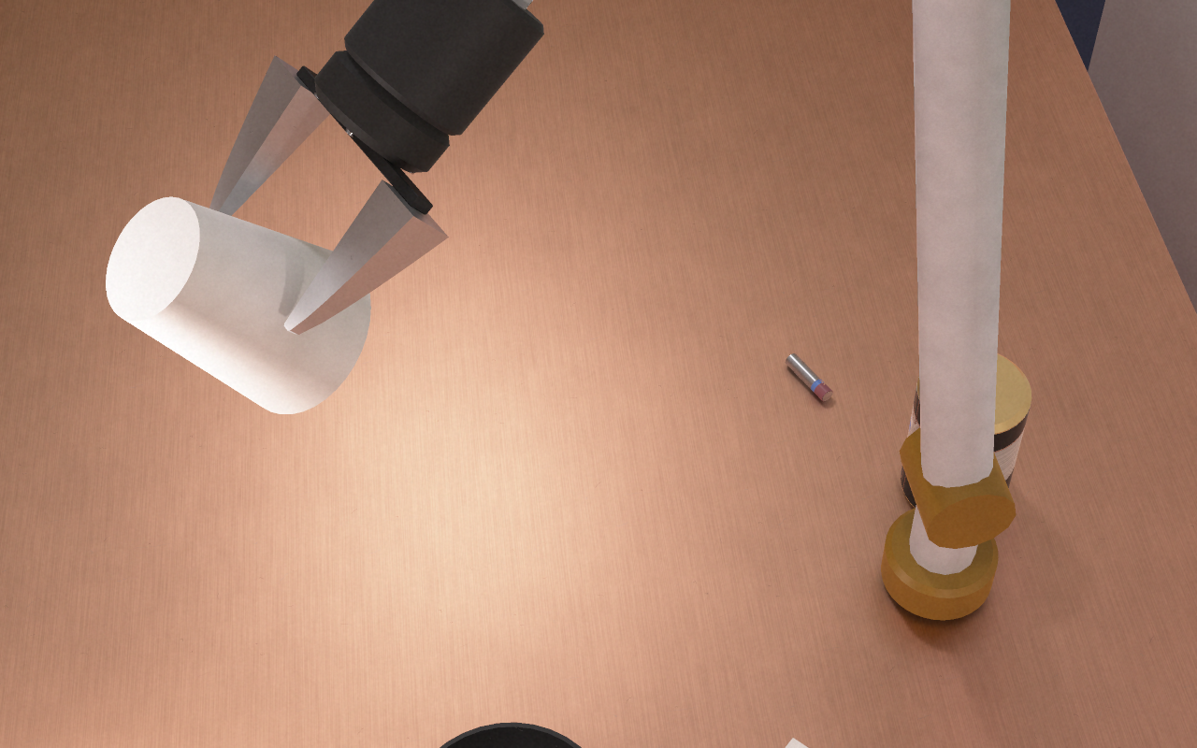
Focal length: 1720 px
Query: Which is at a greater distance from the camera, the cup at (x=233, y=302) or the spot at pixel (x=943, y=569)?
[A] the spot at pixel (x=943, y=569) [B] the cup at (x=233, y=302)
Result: A
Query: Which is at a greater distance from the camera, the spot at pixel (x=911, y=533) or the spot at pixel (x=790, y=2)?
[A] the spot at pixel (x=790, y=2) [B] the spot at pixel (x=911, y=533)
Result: A
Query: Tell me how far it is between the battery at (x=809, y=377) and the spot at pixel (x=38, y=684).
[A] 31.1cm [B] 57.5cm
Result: B
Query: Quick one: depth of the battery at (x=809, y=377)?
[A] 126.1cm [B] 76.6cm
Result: A
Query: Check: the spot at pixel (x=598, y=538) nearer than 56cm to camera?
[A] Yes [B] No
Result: B
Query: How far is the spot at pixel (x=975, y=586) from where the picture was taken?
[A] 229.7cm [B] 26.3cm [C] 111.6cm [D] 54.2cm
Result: C
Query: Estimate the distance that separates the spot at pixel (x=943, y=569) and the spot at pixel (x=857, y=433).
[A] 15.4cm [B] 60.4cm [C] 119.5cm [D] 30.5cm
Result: A
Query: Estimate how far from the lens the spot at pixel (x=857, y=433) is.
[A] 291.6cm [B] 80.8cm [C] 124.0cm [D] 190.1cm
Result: C
